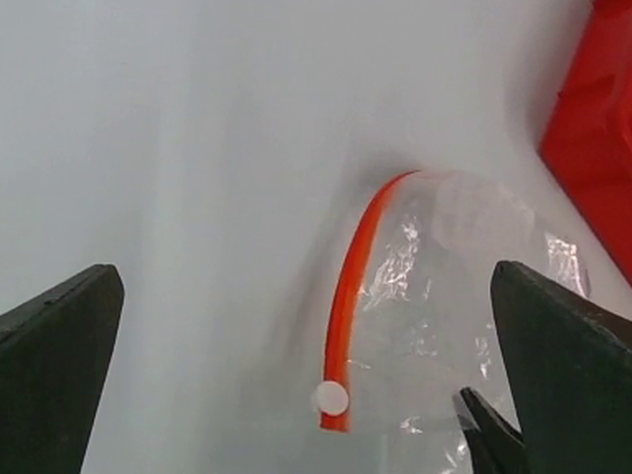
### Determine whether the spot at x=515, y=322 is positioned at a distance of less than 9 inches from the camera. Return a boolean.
true

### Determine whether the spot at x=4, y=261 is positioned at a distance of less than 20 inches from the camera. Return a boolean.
true

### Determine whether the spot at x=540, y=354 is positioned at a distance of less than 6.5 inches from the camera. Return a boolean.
true

